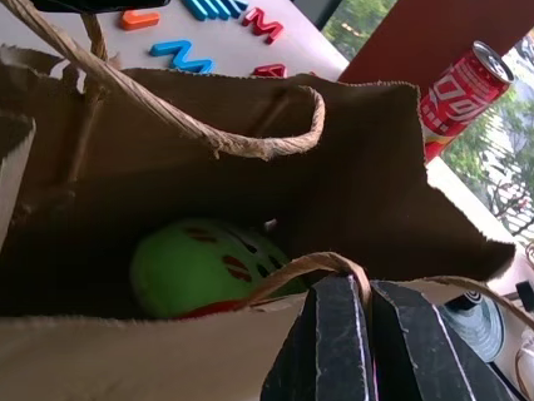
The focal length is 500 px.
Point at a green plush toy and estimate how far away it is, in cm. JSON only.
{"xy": [196, 267], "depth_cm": 22.9}
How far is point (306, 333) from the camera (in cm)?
7.3
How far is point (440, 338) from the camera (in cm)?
7.1
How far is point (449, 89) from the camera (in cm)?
50.1
